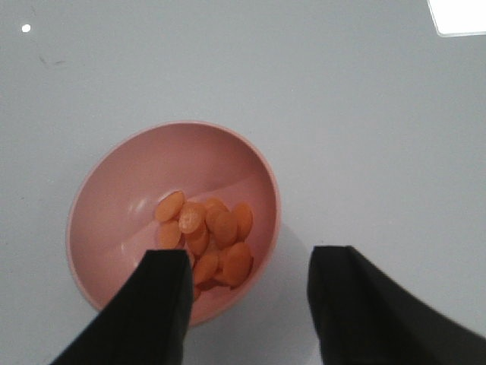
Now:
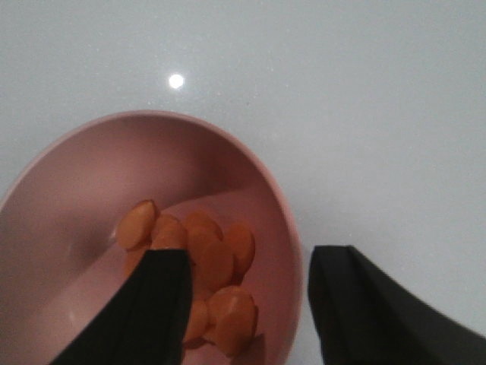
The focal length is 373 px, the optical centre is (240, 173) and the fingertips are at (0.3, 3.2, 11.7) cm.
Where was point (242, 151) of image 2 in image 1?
[250, 148]
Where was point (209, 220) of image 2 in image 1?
[221, 203]
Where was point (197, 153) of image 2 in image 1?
[216, 154]
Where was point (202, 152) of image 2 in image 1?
[219, 152]
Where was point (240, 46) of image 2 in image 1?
[247, 95]
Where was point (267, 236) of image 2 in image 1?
[263, 211]
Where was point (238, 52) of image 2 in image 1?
[246, 99]
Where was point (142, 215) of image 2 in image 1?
[174, 200]
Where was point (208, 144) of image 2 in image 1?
[224, 145]
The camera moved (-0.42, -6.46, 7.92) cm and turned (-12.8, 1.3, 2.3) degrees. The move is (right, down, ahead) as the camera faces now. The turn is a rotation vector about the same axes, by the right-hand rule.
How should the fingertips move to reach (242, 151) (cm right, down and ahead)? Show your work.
Same point in image 1: (250, 148)
Lens distortion: small
Corrected for the turn = (250, 148) rotated by (12.8, -1.3, -2.3) degrees = (239, 61)
Shift in y = 61 - 151 = -90 px
Pixels from centre = 61 - 173 = -112 px
Depth = (focal length · move down - pixels from centre · move ahead) / shift = (373 · (-6.46) - (-112) · 7.92) / (-90) = (-2409.58 - (-887.04)) / (-90) = -1522.54 / (-90) = 16.9 cm
Right of the camera = (x - centre x) · depth / focal length = (242 - 240) · 16.9 / 373 = 0.1 cm
Down from the camera = (y - centre y) · depth / focal length = (151 - 173) · 16.9 / 373 = -1.0 cm
From the fingertips = (right, down, depth) - fingertips = (0.1, -1.0, 16.9) - (0.3, 3.2, 11.7) = (-0.2, -4.2, 5.2) cm
Between the fingers? no
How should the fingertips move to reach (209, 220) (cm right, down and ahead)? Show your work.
Same point in image 1: (221, 203)
Lens distortion: small
Corrected for the turn = (221, 203) rotated by (12.8, -1.3, -2.3) degrees = (212, 120)
Shift in y = 120 - 220 = -100 px
Pixels from centre = 120 - 173 = -53 px
Depth = (focal length · move down - pixels from centre · move ahead) / shift = (373 · (-6.46) - (-53) · 7.92) / (-100) = (-2409.58 - (-419.76)) / (-100) = -1989.82 / (-100) = 19.9 cm
Right of the camera = (x - centre x) · depth / focal length = (209 - 240) · 19.9 / 373 = -1.7 cm
Down from the camera = (y - centre y) · depth / focal length = (220 - 173) · 19.9 / 373 = 2.5 cm
From the fingertips = (right, down, depth) - fingertips = (-1.7, 2.5, 19.9) - (0.3, 3.2, 11.7) = (-2.0, -0.7, 8.2) cm
Between the fingers? no
